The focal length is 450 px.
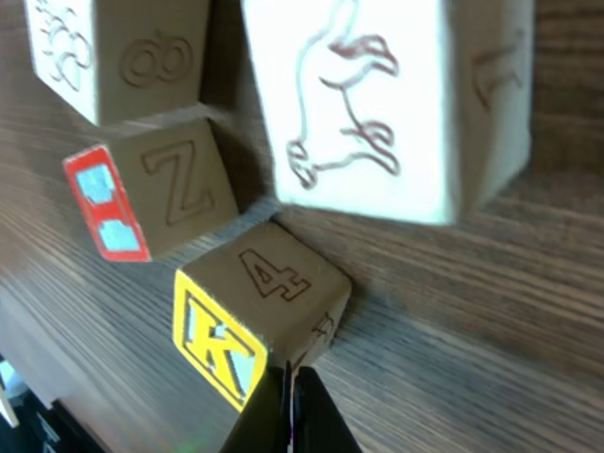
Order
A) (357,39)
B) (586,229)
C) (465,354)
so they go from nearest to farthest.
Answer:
(357,39), (586,229), (465,354)

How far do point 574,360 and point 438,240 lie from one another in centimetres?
3.1

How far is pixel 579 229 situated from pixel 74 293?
0.859 ft

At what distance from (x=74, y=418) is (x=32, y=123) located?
1.035ft

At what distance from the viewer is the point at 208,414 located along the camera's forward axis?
0.653 feet

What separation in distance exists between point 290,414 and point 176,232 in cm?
5.3

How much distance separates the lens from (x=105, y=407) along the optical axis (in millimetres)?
318

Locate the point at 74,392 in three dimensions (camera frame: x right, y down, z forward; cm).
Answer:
(-18.7, 13.7, 36.7)

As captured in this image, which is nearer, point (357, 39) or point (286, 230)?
point (357, 39)

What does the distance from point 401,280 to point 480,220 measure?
2.4 cm

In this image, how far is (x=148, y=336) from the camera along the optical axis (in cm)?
21.0

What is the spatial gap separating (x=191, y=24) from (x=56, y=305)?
26.0cm

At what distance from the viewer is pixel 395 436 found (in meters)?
0.121

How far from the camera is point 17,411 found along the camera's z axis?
1823mm

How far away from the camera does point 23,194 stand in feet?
0.828

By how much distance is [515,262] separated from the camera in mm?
81

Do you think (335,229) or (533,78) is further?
(335,229)

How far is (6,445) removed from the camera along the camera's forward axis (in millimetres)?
2041

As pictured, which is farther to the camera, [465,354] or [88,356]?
[88,356]

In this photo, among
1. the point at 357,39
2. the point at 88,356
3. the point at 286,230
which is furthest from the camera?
the point at 88,356

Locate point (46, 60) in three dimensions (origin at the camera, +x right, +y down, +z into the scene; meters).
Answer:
(-0.060, -0.039, 0.103)

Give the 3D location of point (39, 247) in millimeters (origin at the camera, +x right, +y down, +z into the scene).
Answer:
(-160, 13, 272)

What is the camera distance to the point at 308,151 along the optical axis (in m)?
0.063
